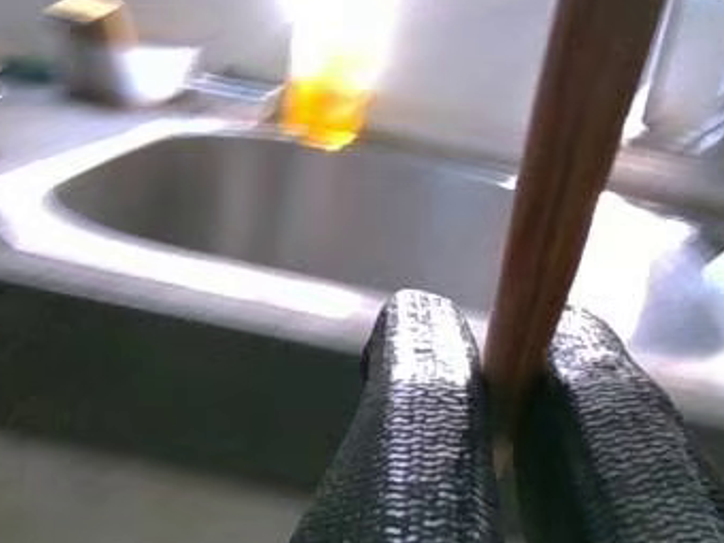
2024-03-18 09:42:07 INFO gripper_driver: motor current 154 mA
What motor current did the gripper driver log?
It logged a motor current of 154 mA.
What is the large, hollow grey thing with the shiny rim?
It's a sink.
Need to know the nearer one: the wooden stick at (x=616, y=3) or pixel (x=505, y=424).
The wooden stick at (x=616, y=3).
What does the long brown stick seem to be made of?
Wood, by the look of it.
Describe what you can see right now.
My two dark, textured gripper fingers are around a brown stick in front of a sink, with a bright yellow-orange object behind it and some blurry items on the counter.
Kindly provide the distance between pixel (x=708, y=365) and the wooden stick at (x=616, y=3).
390 mm.
